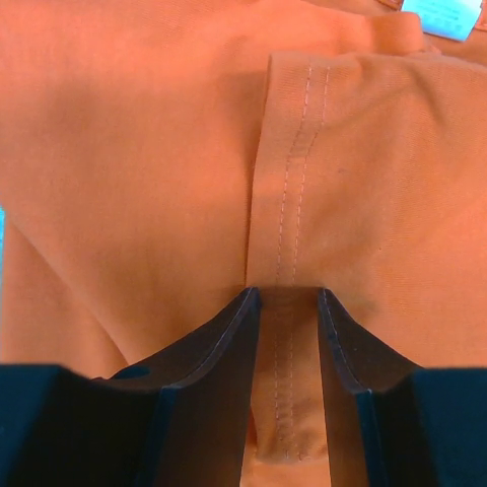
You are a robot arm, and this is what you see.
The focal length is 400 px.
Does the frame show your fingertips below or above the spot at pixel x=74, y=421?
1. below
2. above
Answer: 2
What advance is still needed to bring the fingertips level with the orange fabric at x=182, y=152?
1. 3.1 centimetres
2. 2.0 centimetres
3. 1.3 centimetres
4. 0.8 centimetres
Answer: 1
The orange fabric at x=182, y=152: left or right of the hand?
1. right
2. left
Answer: 2
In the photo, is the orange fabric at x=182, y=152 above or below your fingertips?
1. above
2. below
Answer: 1
